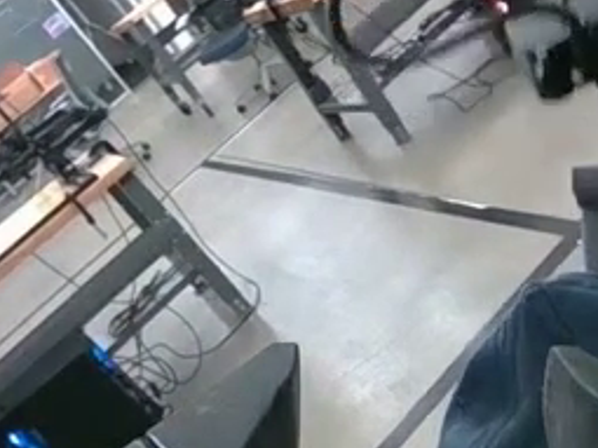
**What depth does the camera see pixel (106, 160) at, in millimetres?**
3034 millimetres

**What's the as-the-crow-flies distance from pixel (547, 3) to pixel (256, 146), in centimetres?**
464.4 centimetres

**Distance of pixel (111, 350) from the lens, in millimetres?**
3107 millimetres

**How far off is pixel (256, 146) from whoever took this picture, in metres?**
4.960 metres

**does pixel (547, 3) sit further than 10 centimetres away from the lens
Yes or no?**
yes

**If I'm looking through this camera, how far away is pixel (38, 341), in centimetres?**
289.4 centimetres

